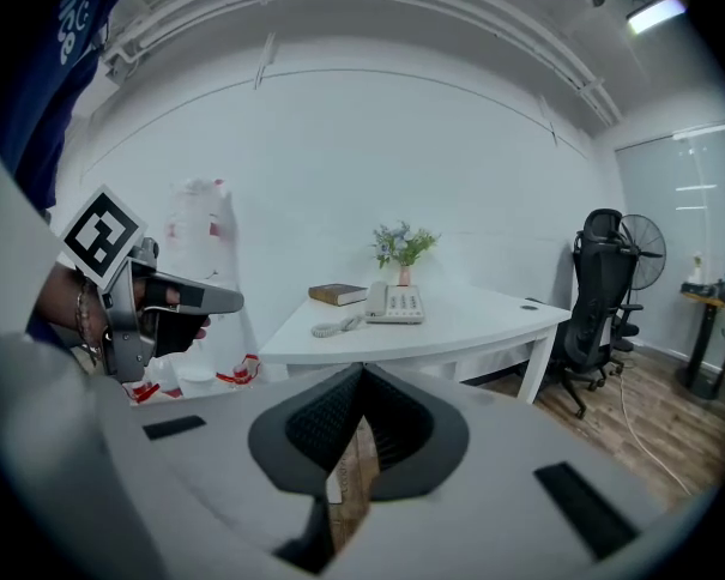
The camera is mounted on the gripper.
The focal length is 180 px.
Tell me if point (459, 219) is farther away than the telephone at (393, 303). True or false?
true

